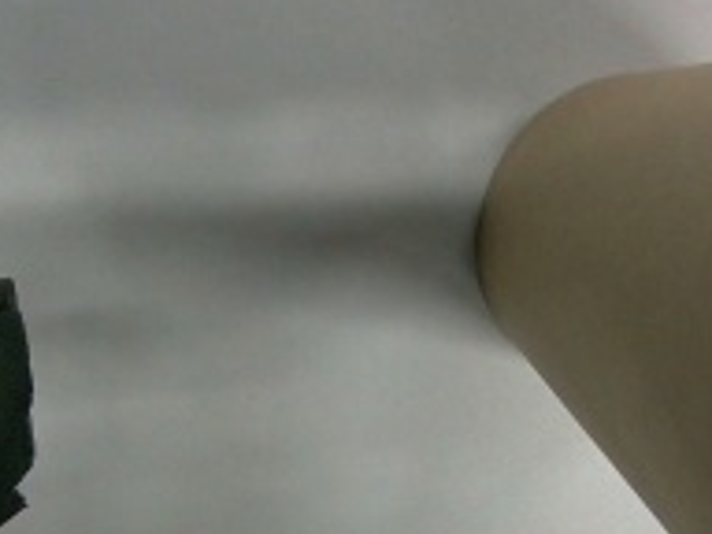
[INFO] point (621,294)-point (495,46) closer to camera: point (621,294)
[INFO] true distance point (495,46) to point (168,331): 2.7 in
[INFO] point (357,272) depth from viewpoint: 5.1 in
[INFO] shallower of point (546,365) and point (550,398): point (546,365)
